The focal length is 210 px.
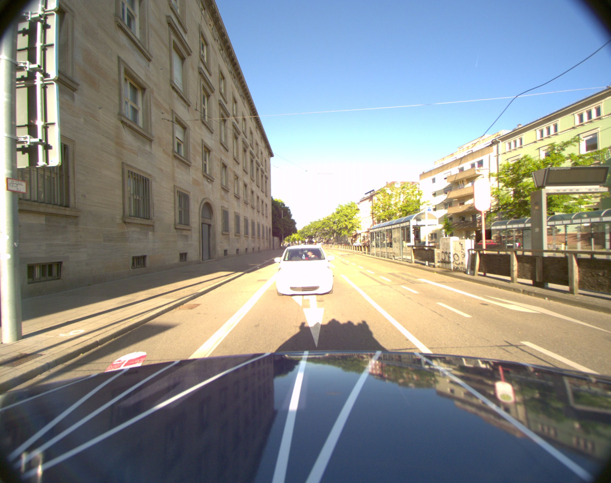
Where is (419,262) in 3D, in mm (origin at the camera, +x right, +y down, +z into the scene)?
(6195, 1005, 11831)

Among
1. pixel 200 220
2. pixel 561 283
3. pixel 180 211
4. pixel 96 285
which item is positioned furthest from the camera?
pixel 200 220

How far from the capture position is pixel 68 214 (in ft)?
21.7

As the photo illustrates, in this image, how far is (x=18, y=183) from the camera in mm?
5770

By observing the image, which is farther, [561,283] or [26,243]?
[26,243]

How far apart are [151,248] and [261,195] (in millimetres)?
25869

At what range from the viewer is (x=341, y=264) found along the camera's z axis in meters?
15.3

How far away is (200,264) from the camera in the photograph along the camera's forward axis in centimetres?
1464

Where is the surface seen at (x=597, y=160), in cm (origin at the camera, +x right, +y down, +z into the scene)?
(3003, -860, 2216)

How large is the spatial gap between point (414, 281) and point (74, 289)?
11654 millimetres

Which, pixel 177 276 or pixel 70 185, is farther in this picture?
pixel 177 276

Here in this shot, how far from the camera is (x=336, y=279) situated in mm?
9522

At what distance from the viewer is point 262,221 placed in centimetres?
3535

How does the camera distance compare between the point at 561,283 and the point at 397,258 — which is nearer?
the point at 561,283

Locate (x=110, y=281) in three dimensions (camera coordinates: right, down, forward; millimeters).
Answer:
(-7350, 1399, 8024)

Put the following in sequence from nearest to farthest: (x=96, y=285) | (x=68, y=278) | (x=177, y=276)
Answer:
(x=68, y=278), (x=96, y=285), (x=177, y=276)

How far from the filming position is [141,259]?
385 inches

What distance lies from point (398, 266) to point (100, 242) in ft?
46.8

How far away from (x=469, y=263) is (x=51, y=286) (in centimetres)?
1381

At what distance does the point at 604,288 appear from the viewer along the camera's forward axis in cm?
446

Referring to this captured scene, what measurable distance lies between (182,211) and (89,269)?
6250mm

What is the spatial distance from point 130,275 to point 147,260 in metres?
1.15

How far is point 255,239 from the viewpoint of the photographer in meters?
30.1
